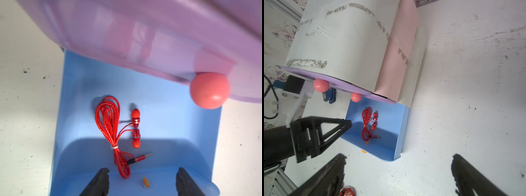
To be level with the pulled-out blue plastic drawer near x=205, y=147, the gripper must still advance 8.4 cm.
